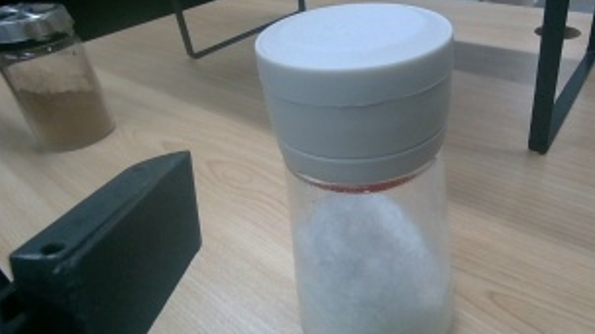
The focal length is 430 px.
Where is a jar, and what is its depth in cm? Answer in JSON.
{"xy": [354, 59], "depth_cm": 10.6}
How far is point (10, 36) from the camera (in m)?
0.322
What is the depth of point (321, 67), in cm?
10.5
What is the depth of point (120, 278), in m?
0.064
